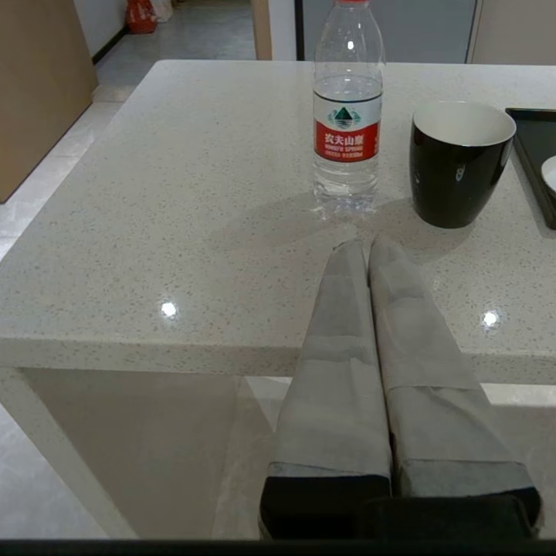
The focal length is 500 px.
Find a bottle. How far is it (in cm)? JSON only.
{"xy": [347, 83], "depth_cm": 42.3}
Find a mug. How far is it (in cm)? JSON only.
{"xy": [461, 130], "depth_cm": 48.2}
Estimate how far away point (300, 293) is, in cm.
42.4
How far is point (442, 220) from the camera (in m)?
0.486
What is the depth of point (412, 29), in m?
1.734
